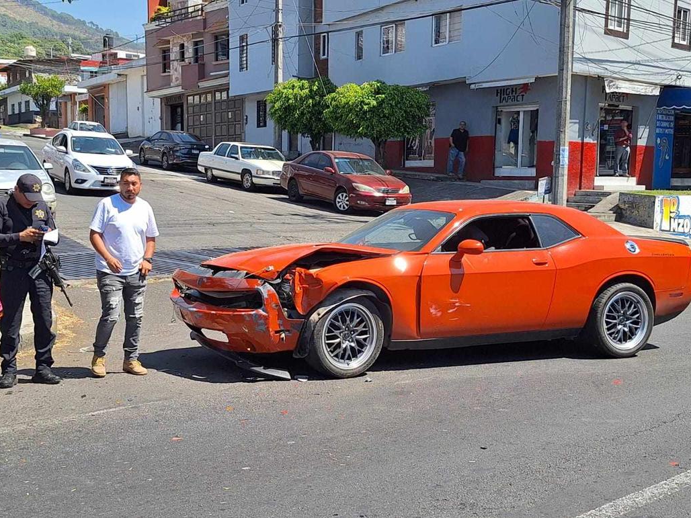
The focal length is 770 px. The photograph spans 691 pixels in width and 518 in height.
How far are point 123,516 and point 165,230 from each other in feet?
40.2

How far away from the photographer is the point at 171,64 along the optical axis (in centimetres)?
4450

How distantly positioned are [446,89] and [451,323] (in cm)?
2173

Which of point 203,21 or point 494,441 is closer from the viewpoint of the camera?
point 494,441

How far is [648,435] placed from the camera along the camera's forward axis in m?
5.37

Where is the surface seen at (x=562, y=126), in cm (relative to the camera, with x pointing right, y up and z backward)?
(521, 317, -1853)

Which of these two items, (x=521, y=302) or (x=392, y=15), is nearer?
(x=521, y=302)

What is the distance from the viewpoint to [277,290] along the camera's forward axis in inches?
254

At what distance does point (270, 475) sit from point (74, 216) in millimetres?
13739

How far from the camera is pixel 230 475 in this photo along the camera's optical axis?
177 inches

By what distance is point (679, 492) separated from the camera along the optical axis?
14.4 feet

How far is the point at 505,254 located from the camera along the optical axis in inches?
282

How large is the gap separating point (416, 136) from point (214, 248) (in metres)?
14.1

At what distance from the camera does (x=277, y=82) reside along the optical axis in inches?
1146

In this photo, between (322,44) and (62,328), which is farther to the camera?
(322,44)

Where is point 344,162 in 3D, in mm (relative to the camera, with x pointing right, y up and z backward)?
(-29, 2744, -21861)

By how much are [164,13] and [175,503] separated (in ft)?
144

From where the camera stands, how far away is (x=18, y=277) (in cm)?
619

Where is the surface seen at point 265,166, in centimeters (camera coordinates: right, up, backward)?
(-262, 303, -2533)

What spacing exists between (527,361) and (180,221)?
36.8 feet

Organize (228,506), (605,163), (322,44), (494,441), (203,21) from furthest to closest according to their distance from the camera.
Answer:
1. (203,21)
2. (322,44)
3. (605,163)
4. (494,441)
5. (228,506)

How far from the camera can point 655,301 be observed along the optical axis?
7820 millimetres

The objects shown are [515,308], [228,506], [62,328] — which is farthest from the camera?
[62,328]
